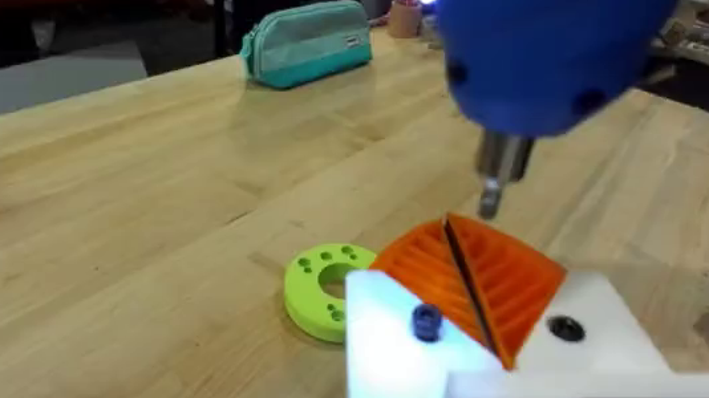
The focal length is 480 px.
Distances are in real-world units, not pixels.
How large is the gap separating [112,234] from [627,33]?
38.8cm

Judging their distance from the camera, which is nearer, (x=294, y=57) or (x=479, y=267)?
(x=479, y=267)

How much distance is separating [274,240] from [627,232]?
1.116ft

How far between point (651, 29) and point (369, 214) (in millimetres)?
352

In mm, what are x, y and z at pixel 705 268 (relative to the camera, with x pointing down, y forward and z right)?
(63, 451, 319)

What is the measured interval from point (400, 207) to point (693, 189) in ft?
1.170

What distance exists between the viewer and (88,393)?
286mm

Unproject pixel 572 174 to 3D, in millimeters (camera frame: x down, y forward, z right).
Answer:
(-27, 548, 243)

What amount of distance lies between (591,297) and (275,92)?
22.40 inches

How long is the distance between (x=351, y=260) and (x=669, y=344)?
0.248m

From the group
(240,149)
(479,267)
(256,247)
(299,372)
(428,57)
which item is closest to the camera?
(479,267)

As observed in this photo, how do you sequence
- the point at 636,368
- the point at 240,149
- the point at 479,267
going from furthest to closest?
the point at 240,149 → the point at 479,267 → the point at 636,368

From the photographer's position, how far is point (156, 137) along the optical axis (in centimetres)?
50.8

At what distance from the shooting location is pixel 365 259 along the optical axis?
0.379m

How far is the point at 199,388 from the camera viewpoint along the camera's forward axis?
0.977ft

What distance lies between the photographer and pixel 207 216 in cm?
41.9

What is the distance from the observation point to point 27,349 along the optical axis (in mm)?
302

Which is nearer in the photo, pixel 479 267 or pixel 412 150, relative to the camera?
pixel 479 267

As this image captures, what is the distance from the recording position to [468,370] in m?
0.086

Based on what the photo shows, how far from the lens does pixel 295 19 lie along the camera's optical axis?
2.039 ft

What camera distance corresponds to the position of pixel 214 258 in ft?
1.253

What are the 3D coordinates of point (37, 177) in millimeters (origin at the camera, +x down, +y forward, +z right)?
(-20, 433, -290)

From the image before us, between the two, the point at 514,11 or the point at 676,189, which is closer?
the point at 514,11
